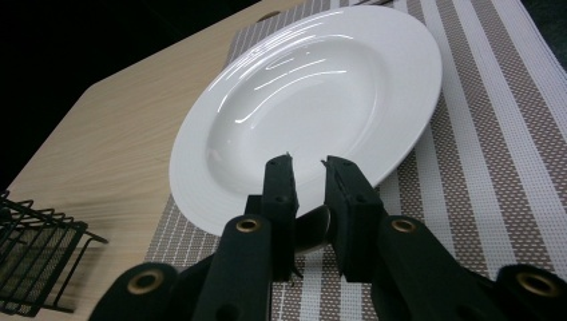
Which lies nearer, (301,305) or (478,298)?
(478,298)

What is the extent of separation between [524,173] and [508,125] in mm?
32

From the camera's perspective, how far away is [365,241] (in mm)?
76

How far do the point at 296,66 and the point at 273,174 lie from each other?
0.199 meters

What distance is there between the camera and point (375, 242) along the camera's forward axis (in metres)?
0.076

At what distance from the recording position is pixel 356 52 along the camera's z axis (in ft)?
0.747

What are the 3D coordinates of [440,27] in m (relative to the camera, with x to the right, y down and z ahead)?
(0.126, -0.107, 0.231)

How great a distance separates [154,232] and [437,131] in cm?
24.2

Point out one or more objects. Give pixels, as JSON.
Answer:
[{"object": "metal handle", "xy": [312, 232]}]

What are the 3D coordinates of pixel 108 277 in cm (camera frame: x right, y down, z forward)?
(-15.4, 10.4, 25.5)

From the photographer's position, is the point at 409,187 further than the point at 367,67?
No

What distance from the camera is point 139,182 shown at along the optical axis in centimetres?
32.3

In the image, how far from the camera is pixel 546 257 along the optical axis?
0.122m

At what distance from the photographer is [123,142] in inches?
16.13

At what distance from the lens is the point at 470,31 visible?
21.4 cm

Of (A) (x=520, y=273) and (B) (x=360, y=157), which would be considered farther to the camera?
(B) (x=360, y=157)

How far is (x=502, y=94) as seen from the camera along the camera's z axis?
174 millimetres

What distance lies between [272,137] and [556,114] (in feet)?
0.589
